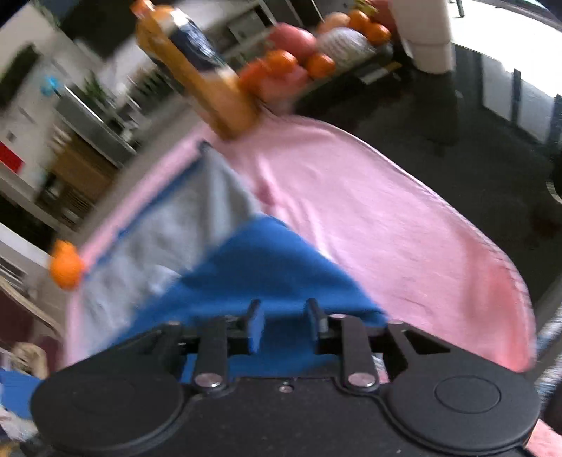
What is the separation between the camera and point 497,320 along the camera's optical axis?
0.130m

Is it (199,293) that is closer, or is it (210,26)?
(199,293)

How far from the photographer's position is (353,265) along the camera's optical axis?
20.8 centimetres

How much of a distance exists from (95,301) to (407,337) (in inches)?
19.14

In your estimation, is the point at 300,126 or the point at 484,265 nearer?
the point at 484,265

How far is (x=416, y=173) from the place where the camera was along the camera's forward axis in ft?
0.727

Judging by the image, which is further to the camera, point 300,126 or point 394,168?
point 300,126

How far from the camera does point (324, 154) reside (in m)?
0.286

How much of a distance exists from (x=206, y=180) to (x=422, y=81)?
0.338 m

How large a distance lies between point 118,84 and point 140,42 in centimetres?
205.8

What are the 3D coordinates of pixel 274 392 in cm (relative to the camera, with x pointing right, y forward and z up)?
(-0.3, 5.3, -3.4)

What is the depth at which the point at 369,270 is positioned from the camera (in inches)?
7.87

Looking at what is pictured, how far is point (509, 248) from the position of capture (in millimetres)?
150

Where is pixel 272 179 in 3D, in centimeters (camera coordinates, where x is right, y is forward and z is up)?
(-1.7, 30.5, 7.5)

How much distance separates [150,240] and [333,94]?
34.5 centimetres

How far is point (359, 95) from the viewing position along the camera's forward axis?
0.324 m

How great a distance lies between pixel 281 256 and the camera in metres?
0.209

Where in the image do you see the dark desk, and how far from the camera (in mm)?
(457, 147), 214 mm
